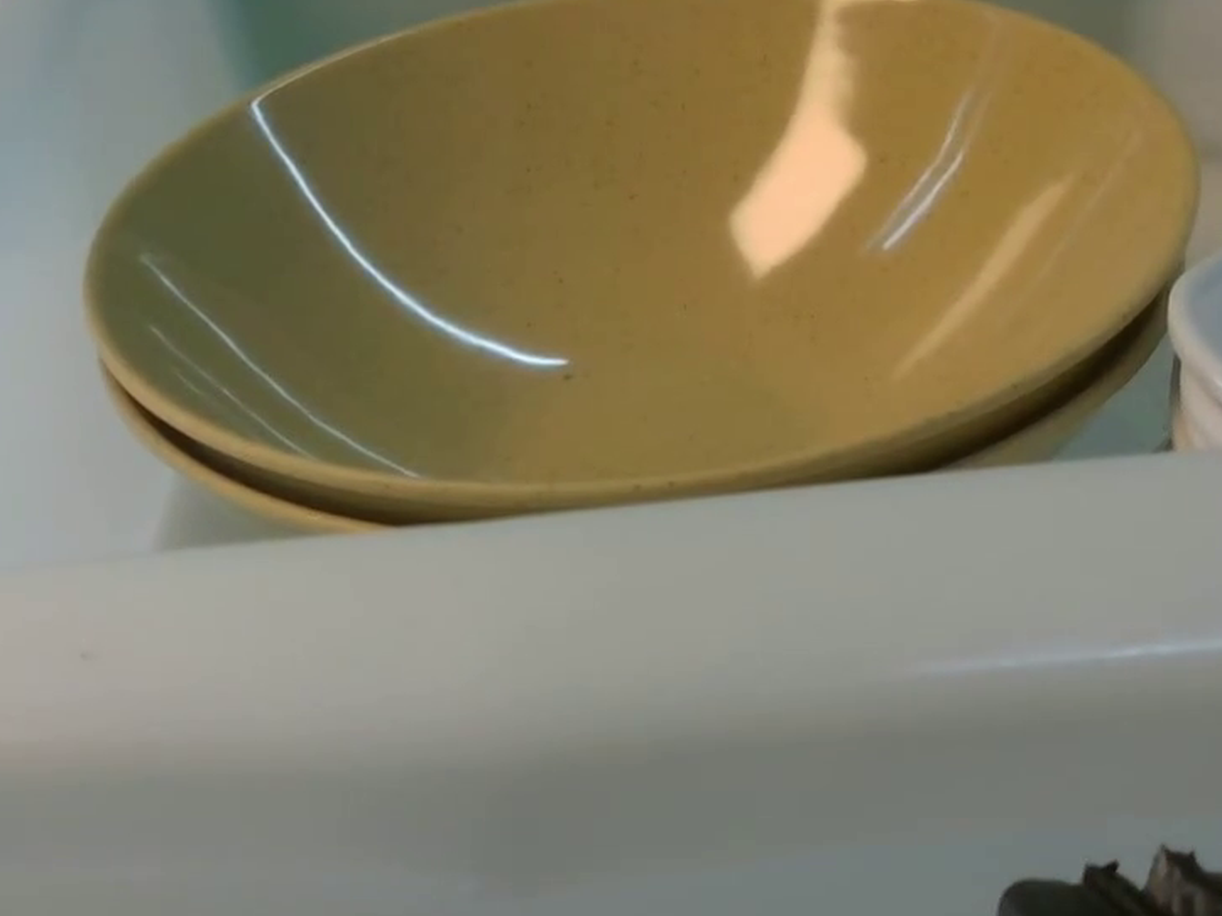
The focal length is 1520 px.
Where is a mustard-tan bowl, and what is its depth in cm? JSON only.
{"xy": [648, 239], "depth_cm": 39.2}
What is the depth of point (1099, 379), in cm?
25.0
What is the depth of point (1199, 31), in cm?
53.8
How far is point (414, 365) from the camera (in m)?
0.37
